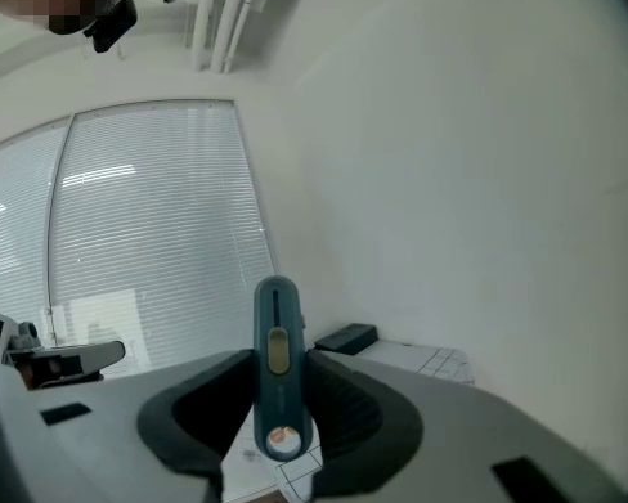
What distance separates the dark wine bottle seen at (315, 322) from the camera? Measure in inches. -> I don't see any dark wine bottle in this image.
How far is the teal utility knife seen at (277, 363) from me, looking through this camera? Measure in inches. -> Approximately 4 in.
